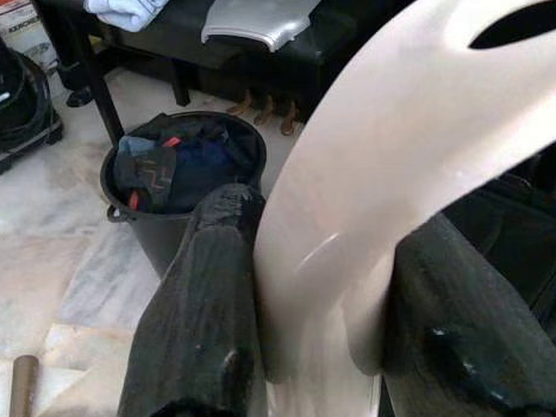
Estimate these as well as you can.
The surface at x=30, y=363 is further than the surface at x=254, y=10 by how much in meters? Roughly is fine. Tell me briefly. The surface at x=30, y=363 is farther by 0.15m.
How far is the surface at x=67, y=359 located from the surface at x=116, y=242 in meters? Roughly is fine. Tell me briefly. My estimate is 0.27m.
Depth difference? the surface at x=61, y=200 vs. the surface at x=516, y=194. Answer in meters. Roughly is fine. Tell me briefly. Around 0.39m, I think.
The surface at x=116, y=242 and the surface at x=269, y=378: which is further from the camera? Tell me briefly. My answer is the surface at x=116, y=242.
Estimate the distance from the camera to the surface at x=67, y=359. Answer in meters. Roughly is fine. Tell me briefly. Close to 0.86m.
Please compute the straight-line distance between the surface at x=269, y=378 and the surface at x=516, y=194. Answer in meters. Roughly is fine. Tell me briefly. 0.79m
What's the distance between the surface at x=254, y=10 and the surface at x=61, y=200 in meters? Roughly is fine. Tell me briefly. roughly 0.74m
